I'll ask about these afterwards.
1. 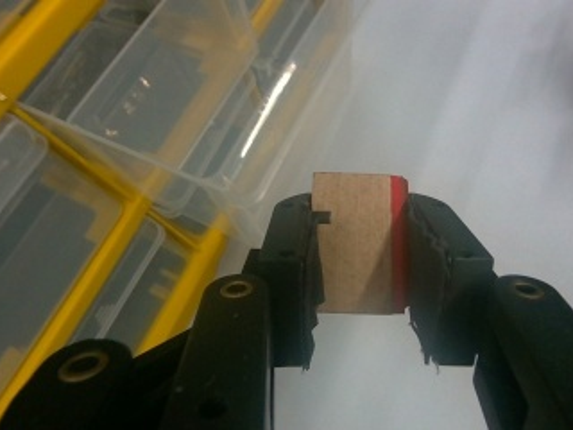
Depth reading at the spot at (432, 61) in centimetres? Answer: About 37.0 centimeters
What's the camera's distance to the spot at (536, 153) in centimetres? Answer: About 31.5 centimeters
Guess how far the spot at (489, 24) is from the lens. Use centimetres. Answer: About 37.5 centimeters
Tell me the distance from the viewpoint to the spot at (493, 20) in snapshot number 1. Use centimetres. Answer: About 37.6 centimeters
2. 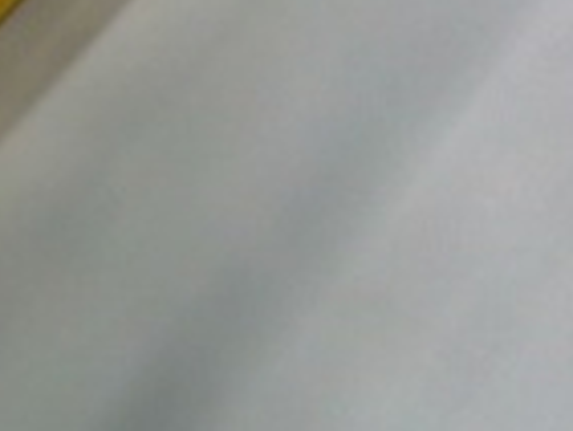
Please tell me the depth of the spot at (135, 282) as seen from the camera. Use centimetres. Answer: About 24.6 centimeters
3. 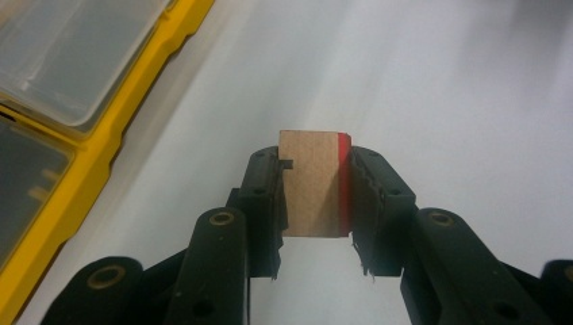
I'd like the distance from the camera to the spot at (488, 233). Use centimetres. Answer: About 20.1 centimeters
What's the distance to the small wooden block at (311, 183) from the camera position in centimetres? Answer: About 8.8 centimeters
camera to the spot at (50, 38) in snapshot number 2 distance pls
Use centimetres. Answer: About 27.2 centimeters
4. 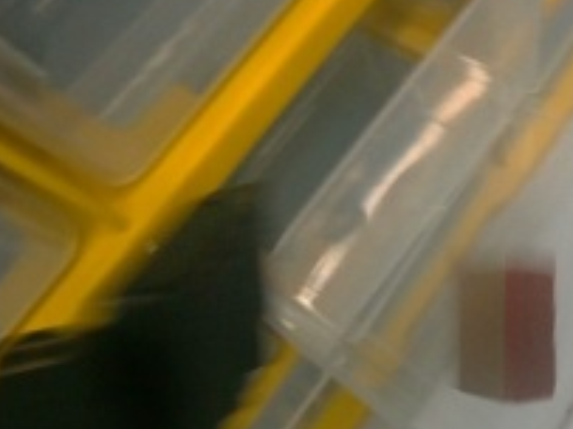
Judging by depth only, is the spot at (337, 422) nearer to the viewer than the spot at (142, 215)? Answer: No
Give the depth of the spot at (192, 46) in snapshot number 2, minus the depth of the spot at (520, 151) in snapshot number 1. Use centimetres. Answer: -4.6 centimeters
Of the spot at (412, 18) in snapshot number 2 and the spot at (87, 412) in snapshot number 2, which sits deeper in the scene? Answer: The spot at (412, 18) in snapshot number 2
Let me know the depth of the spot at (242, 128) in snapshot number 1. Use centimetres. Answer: About 30.4 centimeters
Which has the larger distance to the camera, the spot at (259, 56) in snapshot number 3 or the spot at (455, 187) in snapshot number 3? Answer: The spot at (259, 56) in snapshot number 3
